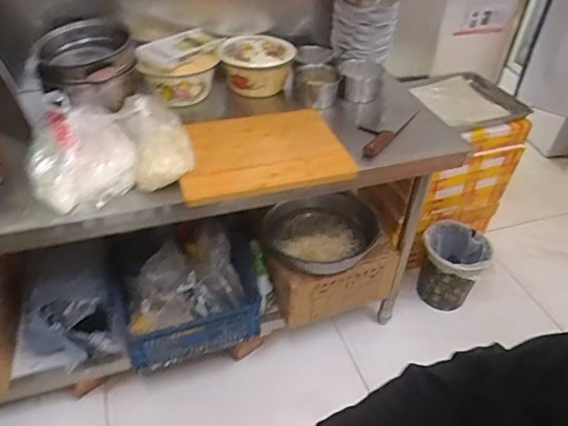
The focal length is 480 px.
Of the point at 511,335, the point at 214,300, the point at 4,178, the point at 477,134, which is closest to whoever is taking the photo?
the point at 4,178

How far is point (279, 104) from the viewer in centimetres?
138.8

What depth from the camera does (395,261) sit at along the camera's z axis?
1.555m

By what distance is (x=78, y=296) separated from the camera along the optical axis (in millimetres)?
1278

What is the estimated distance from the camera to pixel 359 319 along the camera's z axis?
1.746 metres

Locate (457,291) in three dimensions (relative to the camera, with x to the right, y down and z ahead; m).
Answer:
(0.636, 0.288, 1.766)

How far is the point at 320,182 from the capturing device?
1095 millimetres

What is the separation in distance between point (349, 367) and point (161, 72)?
1122 millimetres

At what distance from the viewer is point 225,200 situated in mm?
1053

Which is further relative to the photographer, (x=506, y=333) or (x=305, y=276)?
(x=506, y=333)

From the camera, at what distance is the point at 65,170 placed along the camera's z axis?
986 mm

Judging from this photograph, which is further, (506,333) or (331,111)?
(506,333)

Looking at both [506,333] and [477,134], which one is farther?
[506,333]

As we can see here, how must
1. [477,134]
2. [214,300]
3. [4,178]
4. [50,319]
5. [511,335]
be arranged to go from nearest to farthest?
[4,178] → [50,319] → [214,300] → [477,134] → [511,335]

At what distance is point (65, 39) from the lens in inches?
45.23

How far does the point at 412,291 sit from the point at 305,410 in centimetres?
64.0

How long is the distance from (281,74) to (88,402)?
45.56 inches

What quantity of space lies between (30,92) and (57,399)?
90.3 centimetres

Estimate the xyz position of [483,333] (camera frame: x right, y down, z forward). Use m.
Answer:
(0.800, 0.482, 1.927)

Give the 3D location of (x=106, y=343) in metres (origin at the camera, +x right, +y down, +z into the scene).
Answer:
(-0.480, 0.354, 1.297)

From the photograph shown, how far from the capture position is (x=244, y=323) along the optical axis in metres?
1.416

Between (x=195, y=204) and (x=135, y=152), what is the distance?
0.183 meters

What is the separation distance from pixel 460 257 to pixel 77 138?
1.438 meters
